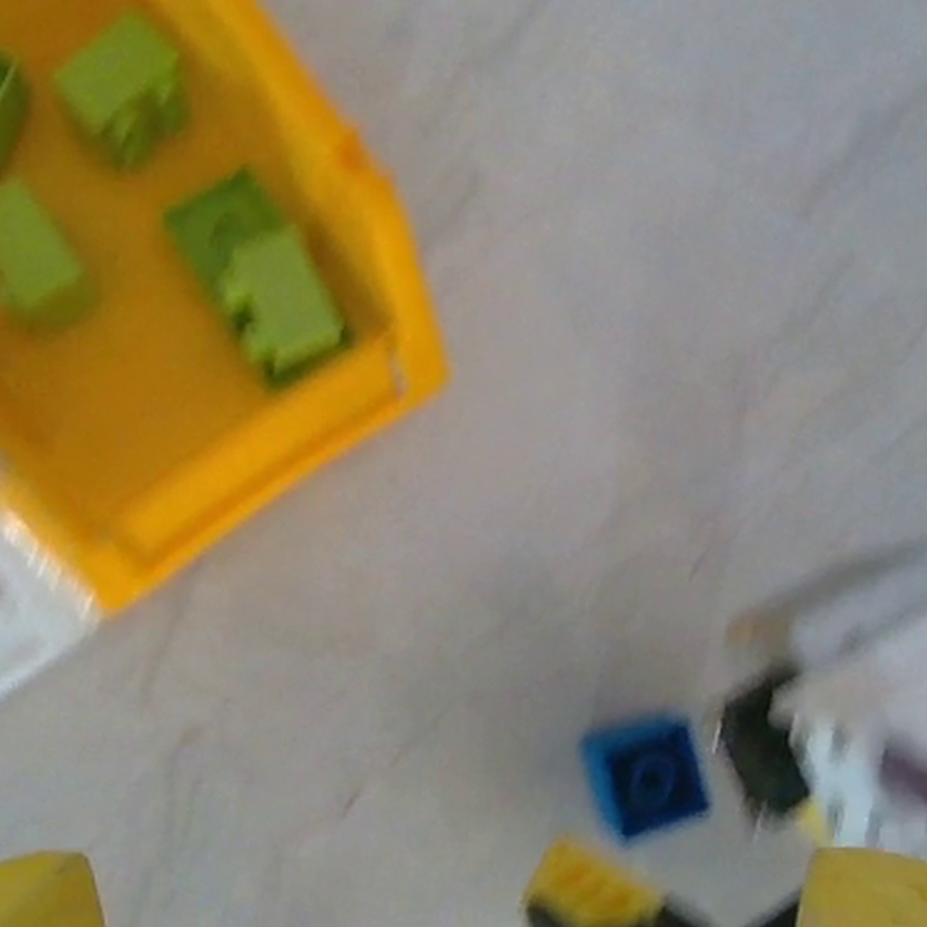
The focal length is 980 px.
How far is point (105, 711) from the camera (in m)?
0.30
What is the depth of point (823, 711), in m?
0.17
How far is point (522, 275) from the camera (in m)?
0.33
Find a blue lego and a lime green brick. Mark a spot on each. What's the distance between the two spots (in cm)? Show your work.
Blue lego: pixel (646, 778), depth ≈ 31.1 cm
Lime green brick: pixel (38, 277), depth ≈ 26.3 cm
Offset across the image ≈ 22.8 cm
Depth offset = 31.1 - 26.3 = 4.8 cm
Distance = sqrt(offset across the image^2 + depth offset^2) = sqrt(22.8^2 + 4.8^2) = 23.3 cm
